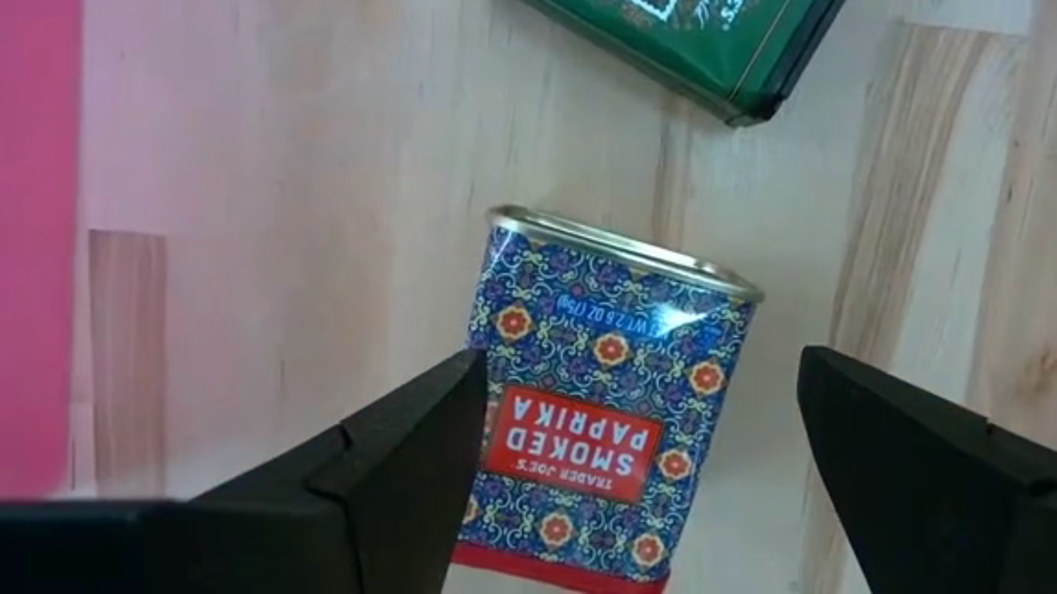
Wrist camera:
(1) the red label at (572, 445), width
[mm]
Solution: About 19 mm
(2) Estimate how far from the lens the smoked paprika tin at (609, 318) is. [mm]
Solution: About 119 mm
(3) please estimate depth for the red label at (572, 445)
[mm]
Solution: About 123 mm
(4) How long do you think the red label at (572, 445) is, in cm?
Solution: About 3.3 cm
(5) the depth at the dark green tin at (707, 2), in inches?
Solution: About 5.3 in
